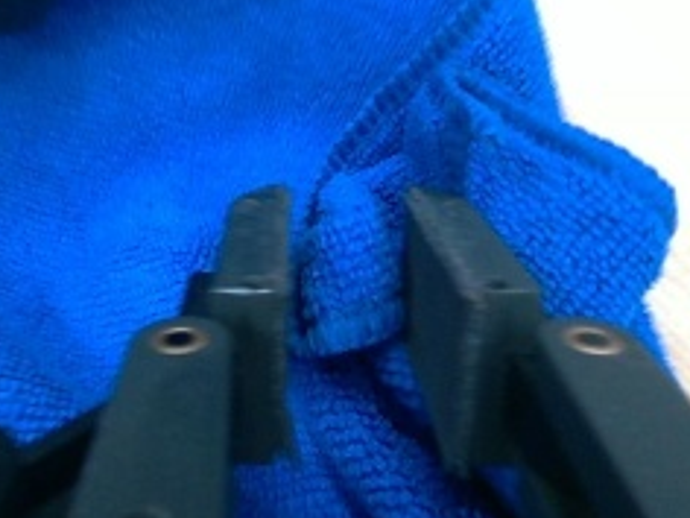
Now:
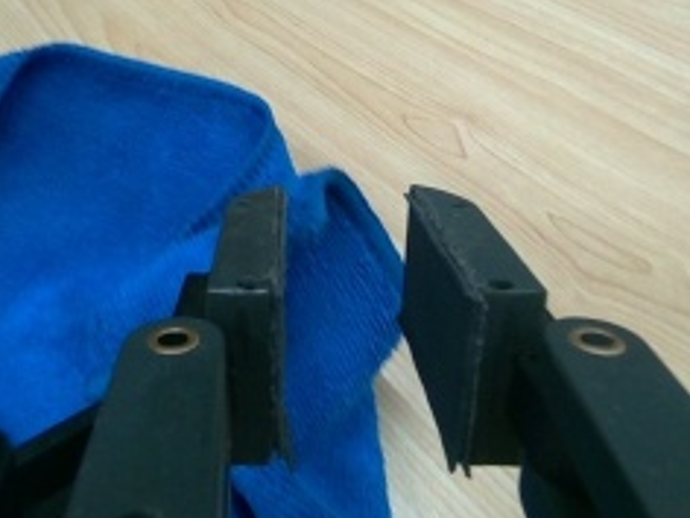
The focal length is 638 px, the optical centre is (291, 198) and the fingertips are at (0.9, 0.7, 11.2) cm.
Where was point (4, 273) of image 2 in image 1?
[91, 152]
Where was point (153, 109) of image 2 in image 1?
out of view
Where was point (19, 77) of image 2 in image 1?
out of view
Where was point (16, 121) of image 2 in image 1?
out of view
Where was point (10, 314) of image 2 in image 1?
[104, 213]
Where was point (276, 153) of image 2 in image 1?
out of view
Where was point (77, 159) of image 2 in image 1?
out of view
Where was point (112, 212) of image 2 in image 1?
[245, 67]
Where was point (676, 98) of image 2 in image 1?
out of view
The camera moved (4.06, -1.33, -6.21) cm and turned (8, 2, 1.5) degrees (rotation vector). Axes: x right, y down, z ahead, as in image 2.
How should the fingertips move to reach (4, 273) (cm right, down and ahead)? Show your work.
In image 1: (91, 152)
Lens distortion: small
Corrected for the turn = (91, 152) rotated by (-8, -2, -1.5) degrees = (66, 247)
Disparity in x = 66 - 4 = 62 px
Pixels from centre = 66 - 291 = -225 px
Depth = (focal length * move right - pixels from centre * move ahead) / disparity = (638 * 4.06 - (-225) * (-6.21)) / 62 = (2590.28 - 1397.25) / 62 = 1193.03 / 62 = 19.2 cm
Right of the camera = (x - centre x) * depth / focal length = (4 - 291) * 19.2 / 638 = -8.6 cm
Down from the camera = (y - centre y) * depth / focal length = (273 - 198) * 19.2 / 638 = 2.3 cm
Offset = (right, down, depth) - fingertips = (-8.6, 2.3, 19.2) - (0.9, 0.7, 11.2) = (-9.5, 1.6, 8.0) cm
Is that point where the fingertips would close? no
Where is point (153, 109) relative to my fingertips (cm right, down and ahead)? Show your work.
In image 1: out of view, so can't triangulate
Depth ≈ 19.4 cm
Right of the camera = (x - centre x) * depth / focal length = (153 - 291) * 19.4 / 638 = -4.2 cm
Down from the camera = (y - centre y) * depth / focal length = (109 - 198) * 19.4 / 638 = -2.7 cm
Offset = (right, down, depth) - fingertips = (-4.2, -2.7, 19.4) - (0.9, 0.7, 11.2) = (-5.1, -3.4, 8.2) cm
Is that point where the fingertips would close? no
